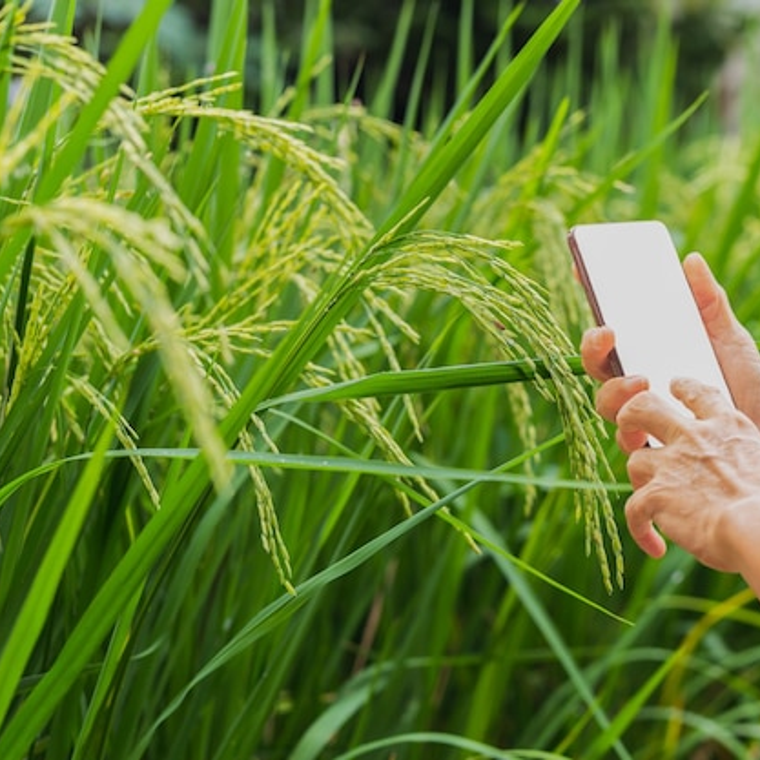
Exceeds 0.13 feet in width: the smartphone located at (x=646, y=303)? (yes/no)
Yes
The smartphone located at (x=646, y=303) — depth? Round it. Tell me briefly.
Depth: 4 feet.
The long blade of grass located at (x=489, y=374) is how far from the camera? Round it. Tell me briefly.
I'd estimate 4 feet.
